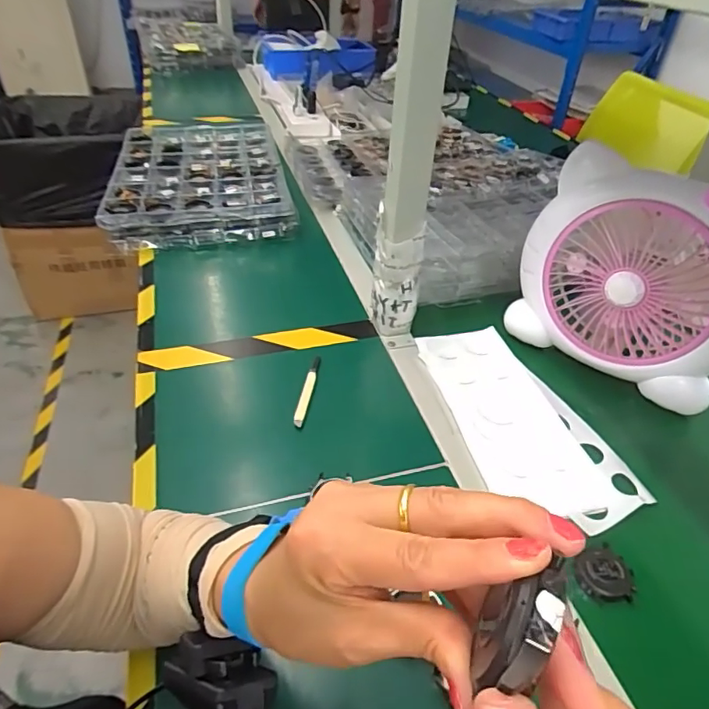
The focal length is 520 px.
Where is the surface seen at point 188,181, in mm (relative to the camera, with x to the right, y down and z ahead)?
(-300, -313, 942)

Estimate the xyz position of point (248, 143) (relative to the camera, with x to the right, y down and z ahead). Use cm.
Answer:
(-22.4, -44.5, 109.7)

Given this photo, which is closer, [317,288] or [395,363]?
[395,363]

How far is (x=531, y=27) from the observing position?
207.9 centimetres

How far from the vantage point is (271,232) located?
857mm

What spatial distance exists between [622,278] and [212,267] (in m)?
0.59

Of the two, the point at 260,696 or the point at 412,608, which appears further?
the point at 260,696

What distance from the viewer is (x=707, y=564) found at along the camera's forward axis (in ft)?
2.64

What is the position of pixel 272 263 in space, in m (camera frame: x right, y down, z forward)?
(-0.136, -0.152, 0.865)

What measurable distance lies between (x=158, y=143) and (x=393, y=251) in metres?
0.71

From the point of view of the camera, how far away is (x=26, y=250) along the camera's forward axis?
64.07 inches

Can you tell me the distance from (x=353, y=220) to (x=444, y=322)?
0.772 ft

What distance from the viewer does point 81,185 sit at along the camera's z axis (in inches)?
60.50

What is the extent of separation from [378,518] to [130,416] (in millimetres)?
1506

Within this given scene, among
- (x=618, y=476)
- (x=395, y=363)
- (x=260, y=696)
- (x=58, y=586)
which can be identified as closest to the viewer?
(x=260, y=696)

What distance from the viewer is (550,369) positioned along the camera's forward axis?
2.260ft

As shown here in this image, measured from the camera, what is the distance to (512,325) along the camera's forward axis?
0.70 m

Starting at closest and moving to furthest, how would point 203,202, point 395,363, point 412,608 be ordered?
point 412,608, point 395,363, point 203,202

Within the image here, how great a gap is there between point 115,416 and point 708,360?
147.0cm

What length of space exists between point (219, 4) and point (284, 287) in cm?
182.9

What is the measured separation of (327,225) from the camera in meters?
0.96

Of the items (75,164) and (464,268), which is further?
(75,164)

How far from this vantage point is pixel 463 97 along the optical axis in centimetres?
160.1
